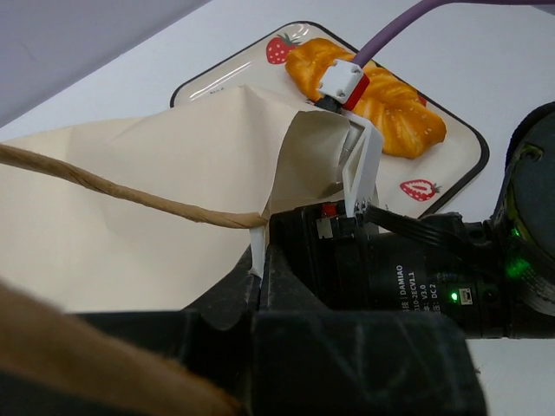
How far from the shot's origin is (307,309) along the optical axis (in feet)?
0.26

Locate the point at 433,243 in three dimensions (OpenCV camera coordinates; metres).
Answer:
(0.070, 0.014, 0.153)

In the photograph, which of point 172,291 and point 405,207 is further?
point 405,207

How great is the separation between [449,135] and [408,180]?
88 mm

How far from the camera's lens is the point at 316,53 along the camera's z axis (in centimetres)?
44.8

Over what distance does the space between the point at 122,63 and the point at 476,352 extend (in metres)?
0.59

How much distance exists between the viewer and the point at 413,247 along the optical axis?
16.1cm

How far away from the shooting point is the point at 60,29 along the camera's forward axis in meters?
0.46

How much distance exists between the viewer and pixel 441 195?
385 millimetres

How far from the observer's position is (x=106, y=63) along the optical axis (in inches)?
20.34

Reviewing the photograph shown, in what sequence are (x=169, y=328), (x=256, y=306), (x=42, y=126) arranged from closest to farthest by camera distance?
(x=169, y=328) → (x=256, y=306) → (x=42, y=126)

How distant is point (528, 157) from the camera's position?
0.10 metres

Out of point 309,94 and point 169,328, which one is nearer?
point 169,328

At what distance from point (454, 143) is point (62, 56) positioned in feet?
1.79

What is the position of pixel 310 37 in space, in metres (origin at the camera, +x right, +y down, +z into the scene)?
(0.046, -0.266, 0.511)

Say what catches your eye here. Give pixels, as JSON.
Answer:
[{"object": "cord handle", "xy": [114, 193]}]

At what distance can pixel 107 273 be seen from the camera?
33.6 centimetres

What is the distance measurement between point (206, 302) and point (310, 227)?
0.08 metres
